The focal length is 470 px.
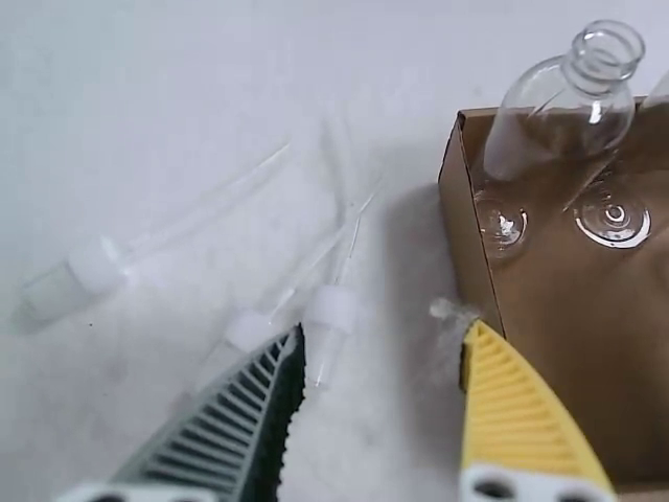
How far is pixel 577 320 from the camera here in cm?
20.8

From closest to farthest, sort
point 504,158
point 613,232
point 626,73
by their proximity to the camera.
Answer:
point 626,73
point 504,158
point 613,232

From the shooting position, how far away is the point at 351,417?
19.2 centimetres

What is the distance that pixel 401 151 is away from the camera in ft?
0.817

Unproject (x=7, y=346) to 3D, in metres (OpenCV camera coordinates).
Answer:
(-0.141, 0.040, 0.205)

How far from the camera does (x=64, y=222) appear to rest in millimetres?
231

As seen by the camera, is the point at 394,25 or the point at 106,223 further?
the point at 394,25

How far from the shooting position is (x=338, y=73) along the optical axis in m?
0.272

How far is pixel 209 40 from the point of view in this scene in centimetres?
28.4

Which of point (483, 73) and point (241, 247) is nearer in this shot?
point (241, 247)

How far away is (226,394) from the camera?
0.324 feet

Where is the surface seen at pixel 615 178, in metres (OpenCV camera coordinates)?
(0.140, -0.038, 0.236)

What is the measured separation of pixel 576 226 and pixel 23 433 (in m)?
0.258

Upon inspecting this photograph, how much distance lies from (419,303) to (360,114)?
0.112 m

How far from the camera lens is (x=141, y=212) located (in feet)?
0.765

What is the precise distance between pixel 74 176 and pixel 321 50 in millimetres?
154

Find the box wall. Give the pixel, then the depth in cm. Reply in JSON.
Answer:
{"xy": [470, 246], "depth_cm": 19.4}

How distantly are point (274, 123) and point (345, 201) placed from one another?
0.062m
